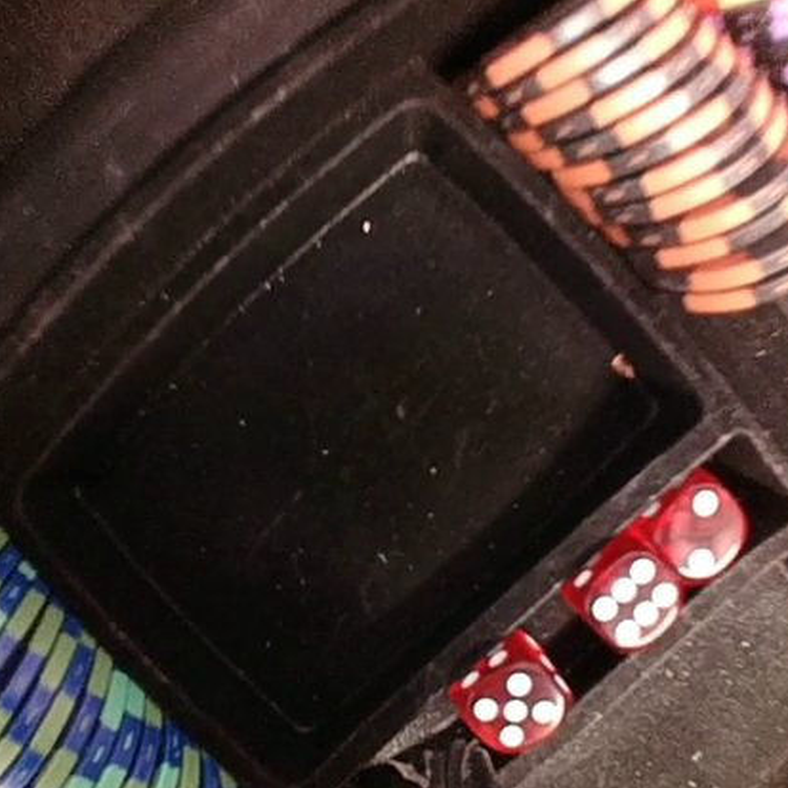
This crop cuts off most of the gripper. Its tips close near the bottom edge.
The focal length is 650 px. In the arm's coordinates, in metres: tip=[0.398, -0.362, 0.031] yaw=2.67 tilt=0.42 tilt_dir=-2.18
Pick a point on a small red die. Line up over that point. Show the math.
Small red die: pixel (512, 701)
Spot straight below the gripper: (441, 727)
Offset right in the image ≈ 0.011 m
Offset up in the image ≈ 0.009 m
Image right, in the arm's axes = (cos(yaw), sin(yaw)) = (cos(2.67), sin(2.67)) = (-0.891, 0.454)
Image up, in the arm's axes = (-sin(yaw), cos(yaw)) = (-0.454, -0.891)
Move = offset right × image right + offset up × image up = 0.011 × (-0.891, 0.454) + 0.009 × (-0.454, -0.891) = (-0.014, -0.003) m
Goal = tip + move = (0.398, -0.362) + (-0.014, -0.003) = (0.384, -0.365) m
Distance to move = √((-0.014)² + (-0.003)²) = 0.014 m
Already lined up (within 0.02 m)? 0.014 < 0.02, so yes
